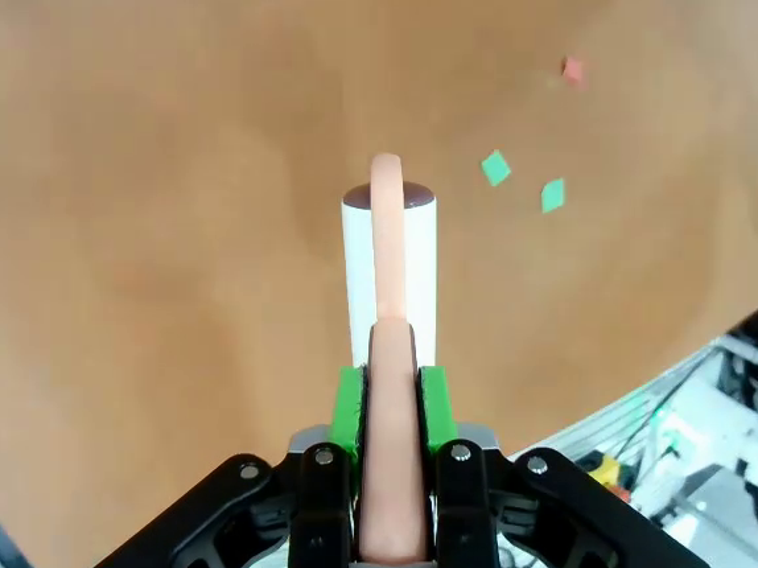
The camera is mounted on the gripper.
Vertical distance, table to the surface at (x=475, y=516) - 27.5 centimeters
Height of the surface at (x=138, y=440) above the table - 0.0 centimeters
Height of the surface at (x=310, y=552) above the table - 27.1 centimeters
